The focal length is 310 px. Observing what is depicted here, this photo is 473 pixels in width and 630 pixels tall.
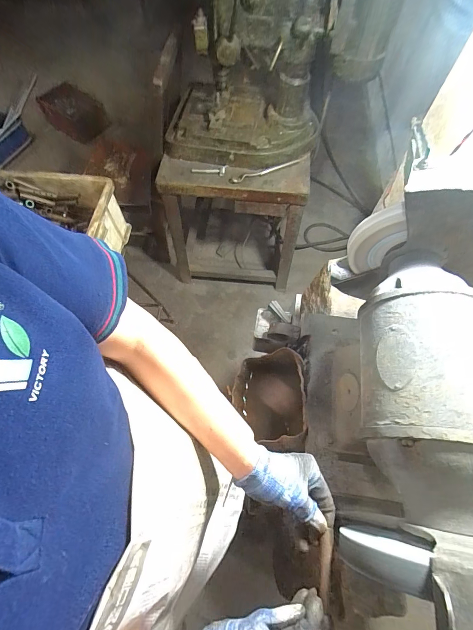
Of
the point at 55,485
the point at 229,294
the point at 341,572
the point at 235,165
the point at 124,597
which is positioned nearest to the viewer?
the point at 55,485

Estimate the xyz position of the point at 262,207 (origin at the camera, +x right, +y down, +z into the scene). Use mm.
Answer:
(91, -379, 1107)

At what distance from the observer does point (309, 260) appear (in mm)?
1733

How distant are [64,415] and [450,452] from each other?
35.3 cm

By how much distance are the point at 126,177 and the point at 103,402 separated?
4.301 feet

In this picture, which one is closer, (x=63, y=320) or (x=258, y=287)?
(x=63, y=320)

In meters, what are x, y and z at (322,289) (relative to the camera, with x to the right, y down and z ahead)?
(0.248, -0.074, 0.902)

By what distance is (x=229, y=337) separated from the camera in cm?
149.5

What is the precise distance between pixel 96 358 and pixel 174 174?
955 mm

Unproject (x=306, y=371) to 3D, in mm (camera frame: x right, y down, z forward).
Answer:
(146, 119, 659)

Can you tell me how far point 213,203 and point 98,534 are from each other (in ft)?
5.538

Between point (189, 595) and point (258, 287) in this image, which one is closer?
point (189, 595)

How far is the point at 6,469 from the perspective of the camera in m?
0.173

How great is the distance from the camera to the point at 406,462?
33.8cm

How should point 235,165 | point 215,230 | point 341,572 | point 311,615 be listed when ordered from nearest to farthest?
point 311,615 → point 341,572 → point 235,165 → point 215,230

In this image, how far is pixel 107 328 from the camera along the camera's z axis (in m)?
0.289

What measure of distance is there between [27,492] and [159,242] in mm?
1467

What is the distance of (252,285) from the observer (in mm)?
1599

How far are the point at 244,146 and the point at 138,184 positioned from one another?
51.7 cm

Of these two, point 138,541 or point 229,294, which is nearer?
point 138,541

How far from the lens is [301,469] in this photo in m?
0.373

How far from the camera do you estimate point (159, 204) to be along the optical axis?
131.0 centimetres

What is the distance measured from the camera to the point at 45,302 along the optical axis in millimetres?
211
